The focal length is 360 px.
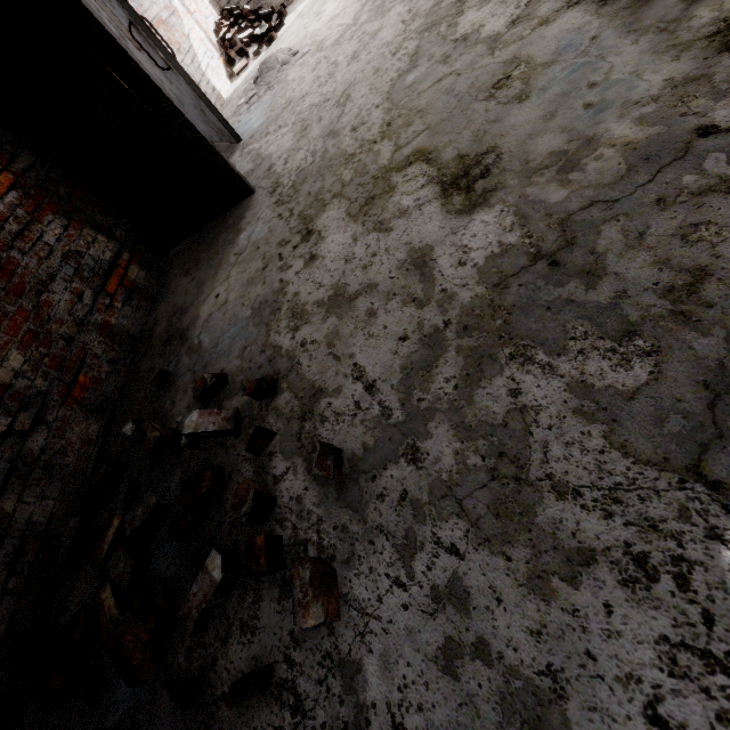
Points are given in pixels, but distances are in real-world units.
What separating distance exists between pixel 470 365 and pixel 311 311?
1.01 m

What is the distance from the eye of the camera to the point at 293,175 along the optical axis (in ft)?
10.0

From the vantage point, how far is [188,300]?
2.98 meters

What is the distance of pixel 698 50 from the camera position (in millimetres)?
1510

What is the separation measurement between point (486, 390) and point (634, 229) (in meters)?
0.77

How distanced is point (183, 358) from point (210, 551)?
1457 millimetres

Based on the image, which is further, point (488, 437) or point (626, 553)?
point (488, 437)

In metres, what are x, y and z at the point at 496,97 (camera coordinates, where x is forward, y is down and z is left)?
(2.09, -1.53, -0.75)

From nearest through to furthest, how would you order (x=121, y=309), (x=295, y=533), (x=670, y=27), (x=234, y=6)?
(x=295, y=533) → (x=670, y=27) → (x=121, y=309) → (x=234, y=6)

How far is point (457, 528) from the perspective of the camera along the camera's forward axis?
3.74ft

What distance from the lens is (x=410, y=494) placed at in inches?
50.0

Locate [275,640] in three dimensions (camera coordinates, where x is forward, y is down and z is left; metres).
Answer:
(1.28, 0.96, 0.31)

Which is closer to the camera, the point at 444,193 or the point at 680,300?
the point at 680,300

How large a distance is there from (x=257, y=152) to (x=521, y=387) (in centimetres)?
384

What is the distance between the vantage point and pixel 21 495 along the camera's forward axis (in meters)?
2.16

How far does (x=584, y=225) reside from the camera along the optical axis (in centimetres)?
141

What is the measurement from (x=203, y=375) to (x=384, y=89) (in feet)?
8.63

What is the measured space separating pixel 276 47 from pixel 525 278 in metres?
6.57

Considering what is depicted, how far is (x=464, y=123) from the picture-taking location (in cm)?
213

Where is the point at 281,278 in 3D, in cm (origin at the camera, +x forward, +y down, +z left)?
(239, -56, 55)

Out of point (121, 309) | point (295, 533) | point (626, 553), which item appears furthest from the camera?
point (121, 309)

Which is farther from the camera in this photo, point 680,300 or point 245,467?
point 245,467

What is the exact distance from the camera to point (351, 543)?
4.25 ft
